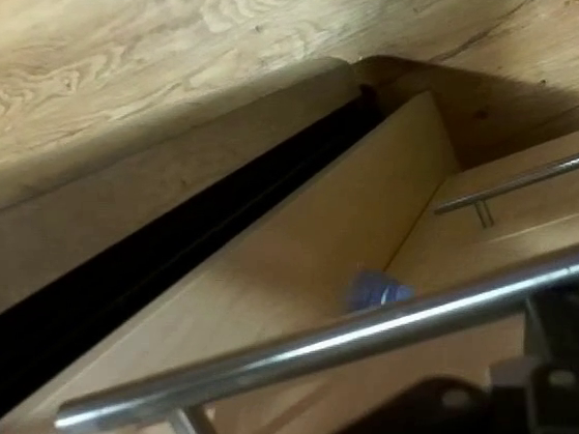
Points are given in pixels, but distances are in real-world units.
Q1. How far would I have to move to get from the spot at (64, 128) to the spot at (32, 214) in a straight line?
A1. Roughly 77.4 centimetres

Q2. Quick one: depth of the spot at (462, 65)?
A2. Roughly 90.7 centimetres

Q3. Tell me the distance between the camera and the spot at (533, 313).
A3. Roughly 15.3 centimetres

